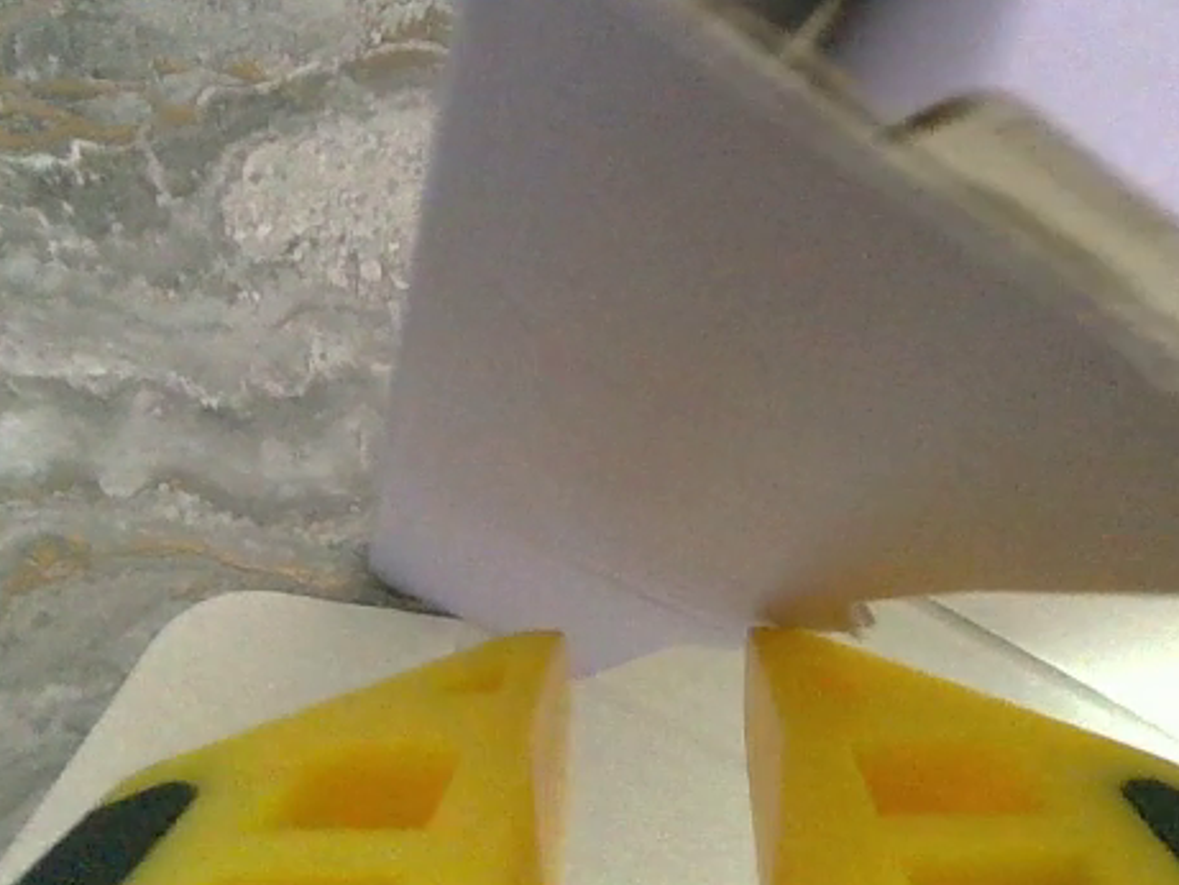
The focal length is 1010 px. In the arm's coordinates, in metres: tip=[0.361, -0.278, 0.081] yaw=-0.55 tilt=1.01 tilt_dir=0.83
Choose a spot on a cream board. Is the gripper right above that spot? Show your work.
Cream board: at (658, 847)
Spot straight below the gripper: (527, 766)
Error right in the image: about 0.020 m
Error up in the image: about -0.010 m
Image right, in the arm's axes = (cos(yaw), sin(yaw)) = (cos(-0.55), sin(-0.55)) = (0.853, -0.523)
Image up, in the arm's axes = (-sin(yaw), cos(yaw)) = (0.523, 0.853)
Move = error right * image right + error up * image up = 0.020 * (0.853, -0.523) + (-0.010) * (0.523, 0.853) = (0.012, -0.019) m
New position = tip + move = (0.361, -0.278) + (0.012, -0.019) = (0.373, -0.297) m
Distance to move = sqrt(0.012^2 + (-0.019)^2) = 0.022 m
Lined up (within 0.02 m)? 0.022 >= 0.02, so no
